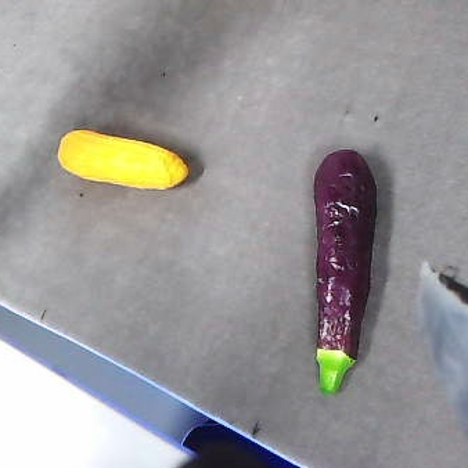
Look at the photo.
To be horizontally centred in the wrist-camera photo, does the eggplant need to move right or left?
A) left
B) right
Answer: A)
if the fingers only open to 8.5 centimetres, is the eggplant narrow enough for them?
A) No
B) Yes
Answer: B)
